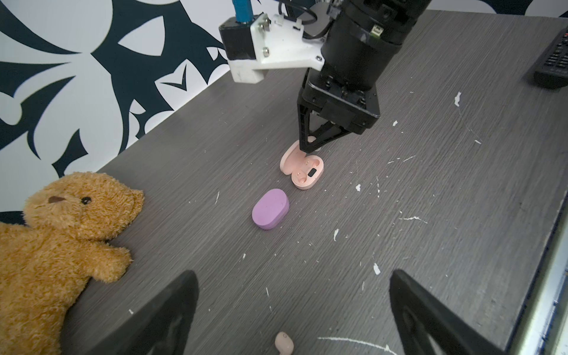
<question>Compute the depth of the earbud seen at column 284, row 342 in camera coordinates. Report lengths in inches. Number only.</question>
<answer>8.4</answer>
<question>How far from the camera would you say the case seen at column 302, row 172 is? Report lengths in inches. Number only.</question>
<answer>12.6</answer>
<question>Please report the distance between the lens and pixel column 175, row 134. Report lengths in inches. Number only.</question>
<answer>19.8</answer>
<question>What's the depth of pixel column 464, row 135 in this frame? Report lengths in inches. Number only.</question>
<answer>12.0</answer>
